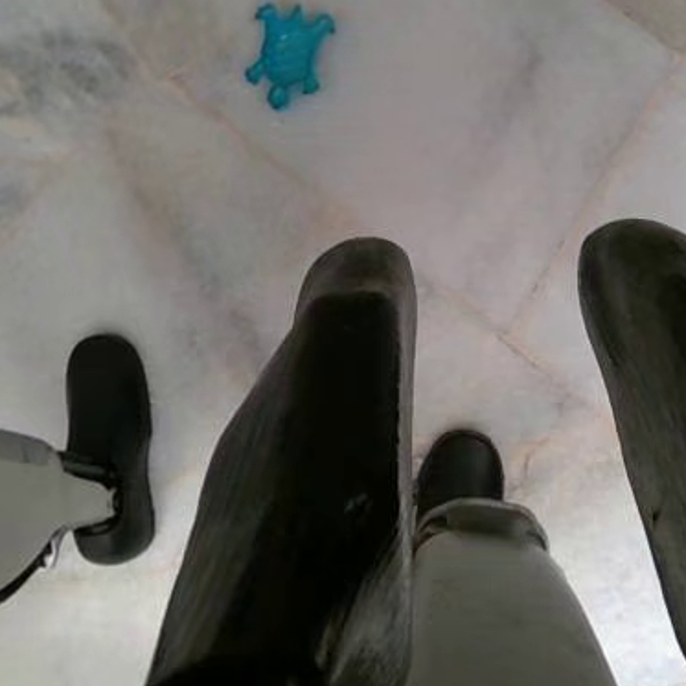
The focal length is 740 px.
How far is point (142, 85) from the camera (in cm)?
66.9
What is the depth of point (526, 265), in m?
0.64
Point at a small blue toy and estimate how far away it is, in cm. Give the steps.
Pixel: (291, 50)
Endpoints: (271, 107), (299, 6)
Size in pixels = √((299 − 271)² + (107 − 6)²) = 105 px
Actual size ≈ 9.2 cm
Depth = focal length × actual size / size in pixels = 740 × 9.2 / 105 = 64.8 cm
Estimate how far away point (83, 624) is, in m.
0.65
